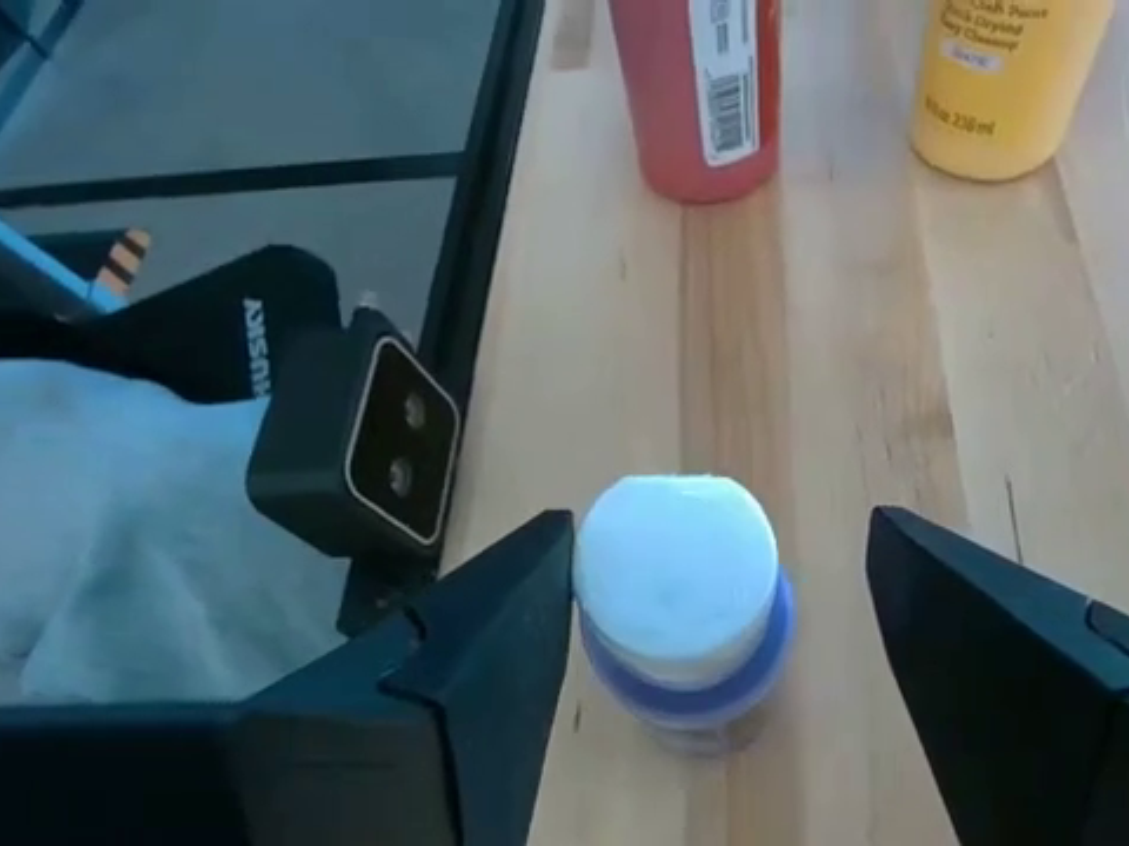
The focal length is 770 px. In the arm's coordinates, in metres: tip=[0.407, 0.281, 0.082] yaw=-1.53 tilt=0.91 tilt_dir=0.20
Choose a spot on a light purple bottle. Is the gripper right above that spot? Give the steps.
Light purple bottle: at (683, 609)
Spot straight below the gripper: (742, 543)
Offset right in the picture ≈ -0.007 m
Offset up in the picture ≈ -0.013 m
Picture right, in the arm's axes = (cos(yaw), sin(yaw)) = (cos(-1.53), sin(-1.53)) = (0.041, -0.999)
Picture up, in the arm's axes = (-sin(yaw), cos(yaw)) = (0.999, 0.041)
Move = offset right * picture right + offset up * picture up = -0.007 * (0.041, -0.999) + (-0.013) * (0.999, 0.041) = (-0.013, 0.006) m
Target = tip + move = (0.407, 0.281) + (-0.013, 0.006) = (0.394, 0.287) m
Distance to move = sqrt((-0.013)^2 + 0.006^2) = 0.014 m
Lined up (within 0.02 m)? 0.014 < 0.02, so yes
